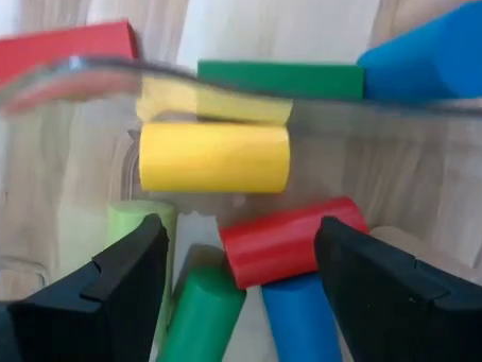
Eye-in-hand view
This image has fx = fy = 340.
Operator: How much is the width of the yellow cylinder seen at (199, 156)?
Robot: 2.8 centimeters
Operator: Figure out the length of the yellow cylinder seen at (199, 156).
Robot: 5.9 centimeters
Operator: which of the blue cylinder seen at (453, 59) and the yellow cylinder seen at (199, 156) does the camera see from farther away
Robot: the yellow cylinder
